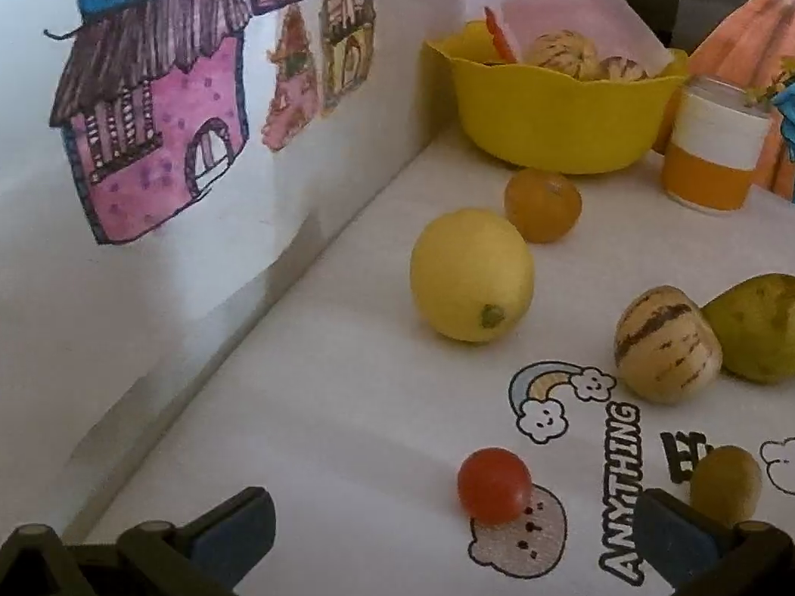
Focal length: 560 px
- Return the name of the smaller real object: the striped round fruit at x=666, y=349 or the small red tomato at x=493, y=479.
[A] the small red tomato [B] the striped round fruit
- [A]
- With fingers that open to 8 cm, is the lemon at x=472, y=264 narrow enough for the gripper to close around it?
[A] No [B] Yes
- [B]
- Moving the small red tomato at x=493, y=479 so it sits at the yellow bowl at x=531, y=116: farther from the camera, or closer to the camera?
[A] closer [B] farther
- [B]
